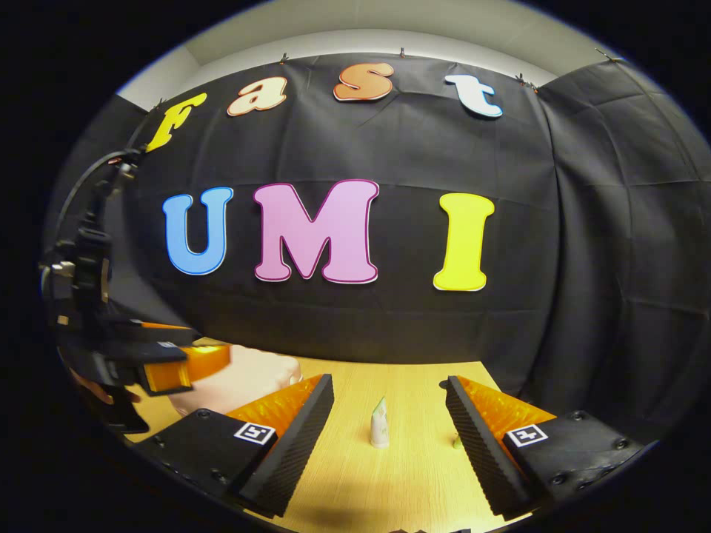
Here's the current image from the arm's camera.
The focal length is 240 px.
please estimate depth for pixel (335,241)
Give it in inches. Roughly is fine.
~25 inches

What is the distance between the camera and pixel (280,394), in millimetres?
~111 millimetres

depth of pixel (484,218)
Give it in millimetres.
~604 millimetres

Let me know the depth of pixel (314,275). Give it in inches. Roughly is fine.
~27 inches

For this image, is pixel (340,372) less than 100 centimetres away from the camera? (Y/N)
Y

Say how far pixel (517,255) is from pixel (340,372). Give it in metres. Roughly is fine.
~0.70 metres

